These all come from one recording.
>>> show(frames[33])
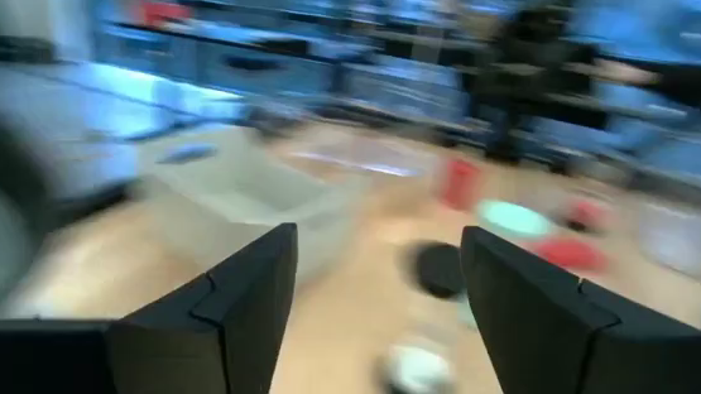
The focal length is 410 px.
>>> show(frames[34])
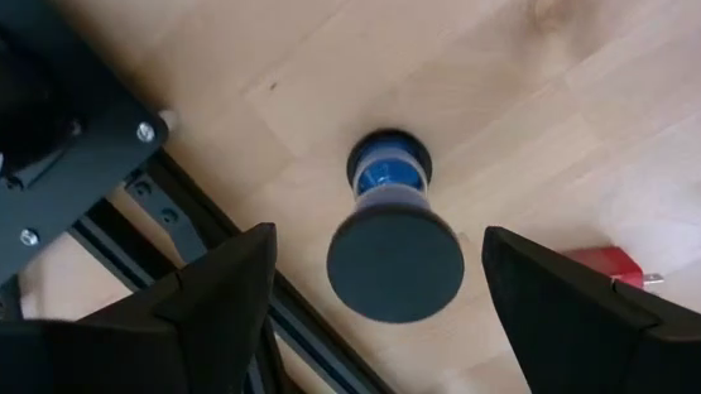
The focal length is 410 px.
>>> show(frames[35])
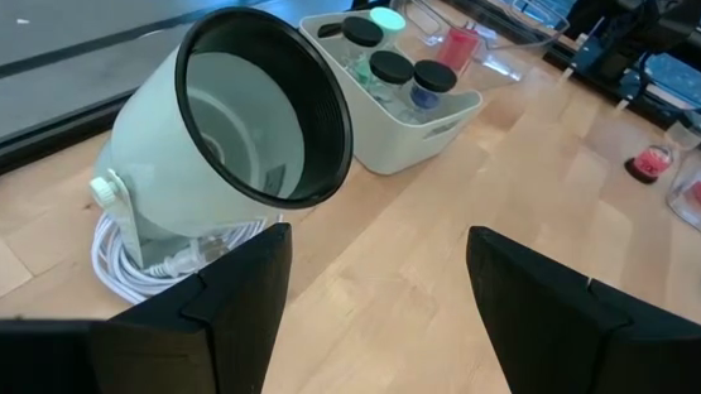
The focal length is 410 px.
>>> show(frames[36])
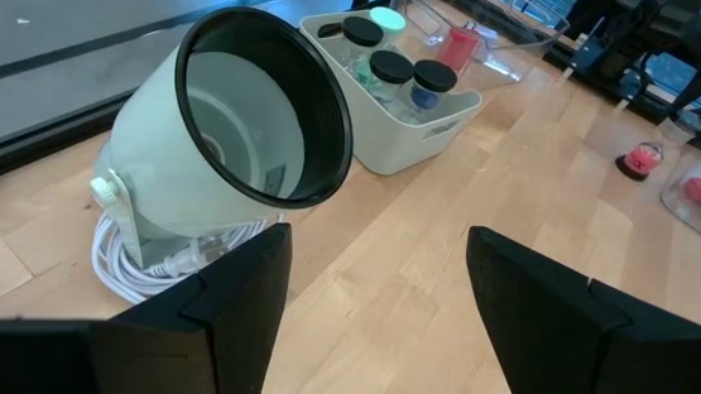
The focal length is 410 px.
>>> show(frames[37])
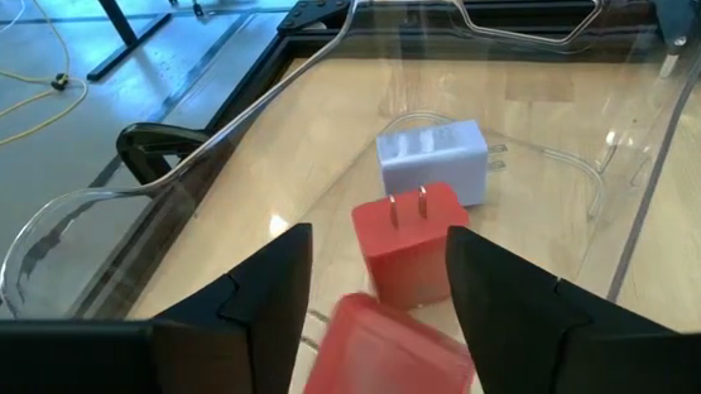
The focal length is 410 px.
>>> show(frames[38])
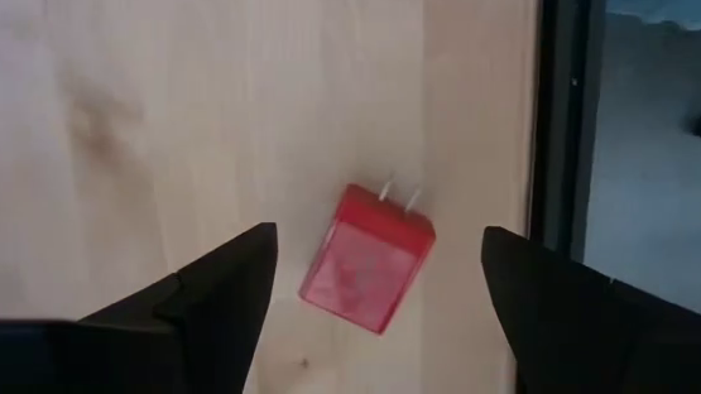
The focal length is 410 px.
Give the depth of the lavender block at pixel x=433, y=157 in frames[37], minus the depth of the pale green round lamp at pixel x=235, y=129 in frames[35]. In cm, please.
-9.1 cm
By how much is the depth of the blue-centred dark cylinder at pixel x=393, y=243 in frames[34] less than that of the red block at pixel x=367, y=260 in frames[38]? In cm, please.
5.6 cm
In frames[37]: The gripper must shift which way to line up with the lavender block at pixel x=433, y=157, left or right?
right
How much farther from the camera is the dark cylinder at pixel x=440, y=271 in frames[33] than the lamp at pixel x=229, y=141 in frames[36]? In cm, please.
9.8 cm
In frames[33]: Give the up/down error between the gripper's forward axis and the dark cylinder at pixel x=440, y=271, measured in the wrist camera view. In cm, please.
17.0 cm down
